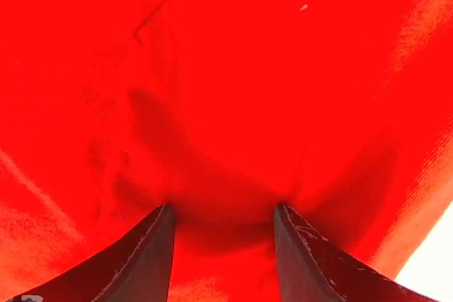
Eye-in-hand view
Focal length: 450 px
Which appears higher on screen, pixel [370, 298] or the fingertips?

the fingertips

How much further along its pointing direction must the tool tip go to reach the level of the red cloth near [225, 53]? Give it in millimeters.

16

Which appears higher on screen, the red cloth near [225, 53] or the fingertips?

the red cloth near [225, 53]

